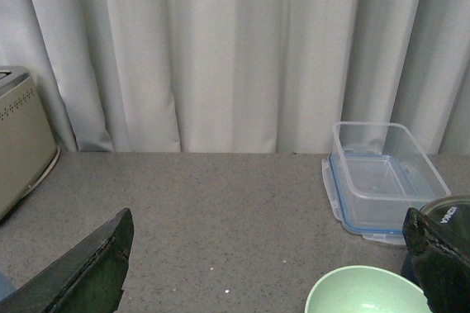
how far is the round pale green matte bowl located at (358,300) in front of gripper along the direction its pointing
In millimeters, please. Roughly is fine.
Approximately 146 mm

If I want the fingers aimed exactly at the round pale green matte bowl located at (358,300), how do I shift them without going forward? In millimeters, please. Roughly is fine.
Right 126 mm, down 256 mm

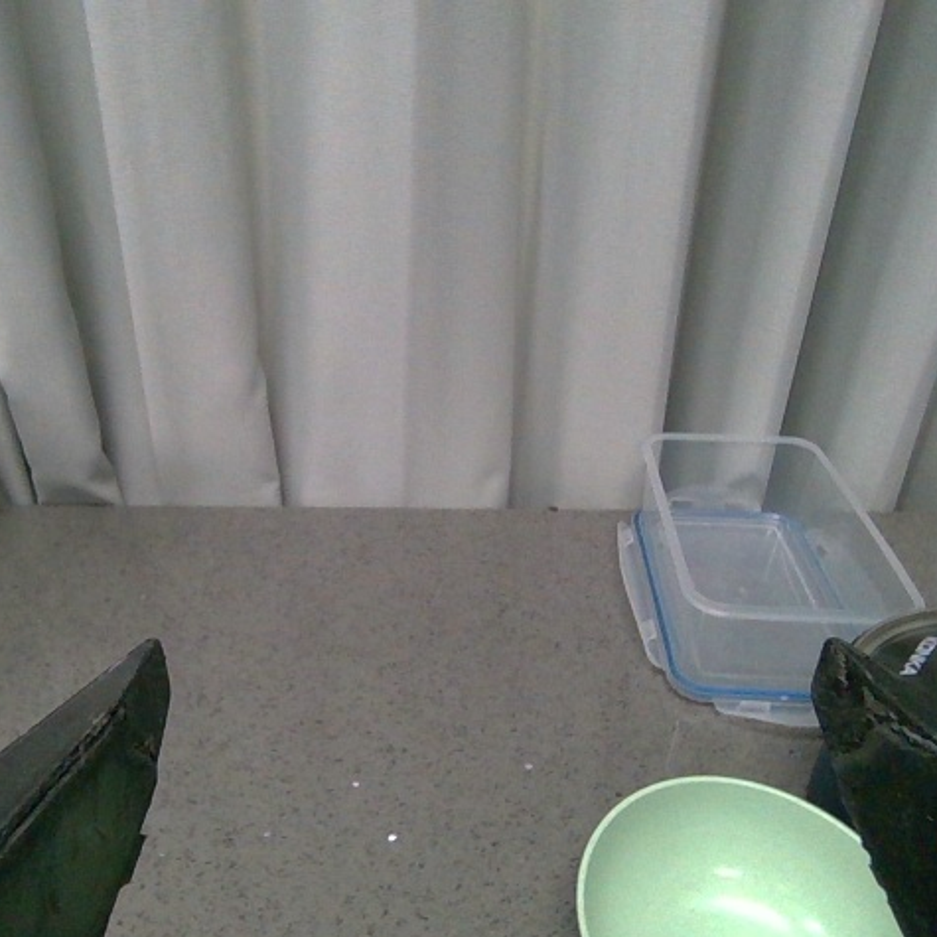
how far is the round pale green matte bowl located at (707,859) in front of gripper along the direction its pointing
In millimeters, please. Roughly is fine.
Approximately 146 mm

If I want the fingers aimed exactly at the round pale green matte bowl located at (707,859), how do I shift them without going forward? In millimeters, please. Roughly is fine.
Right 126 mm, down 256 mm

